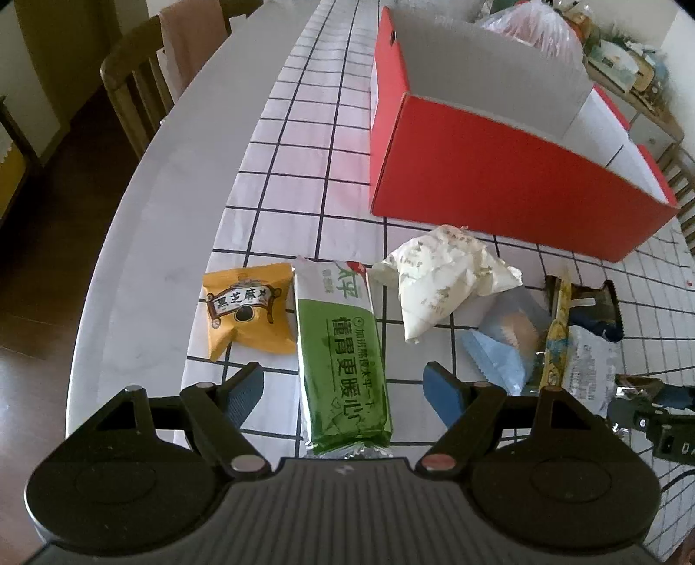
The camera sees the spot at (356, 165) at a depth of 26.6 cm.
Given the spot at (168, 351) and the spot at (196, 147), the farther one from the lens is the spot at (196, 147).
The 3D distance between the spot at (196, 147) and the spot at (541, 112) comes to 41.1 cm.
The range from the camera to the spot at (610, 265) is 25.9 cm.
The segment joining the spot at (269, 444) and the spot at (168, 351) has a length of 8.7 cm.
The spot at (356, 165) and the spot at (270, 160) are 7.4 cm apart.
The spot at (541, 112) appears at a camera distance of 31.9 cm.
